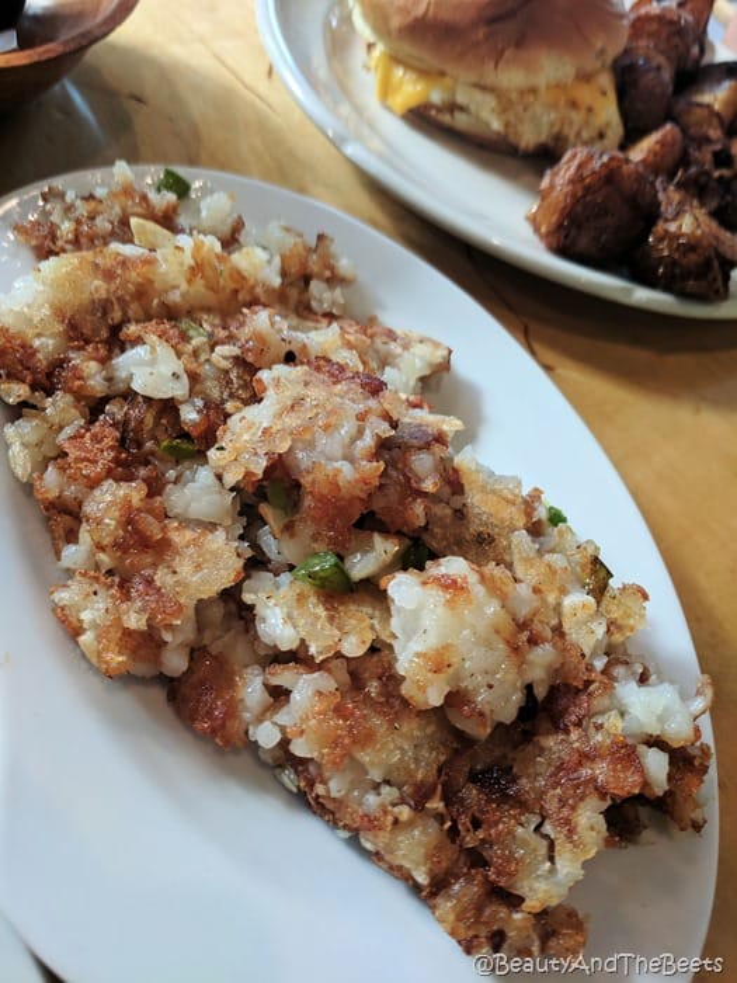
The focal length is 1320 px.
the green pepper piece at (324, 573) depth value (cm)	36.9
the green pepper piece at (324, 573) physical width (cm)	1.0
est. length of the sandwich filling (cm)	10.2
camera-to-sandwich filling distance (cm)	54.5
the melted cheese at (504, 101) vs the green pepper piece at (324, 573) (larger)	melted cheese
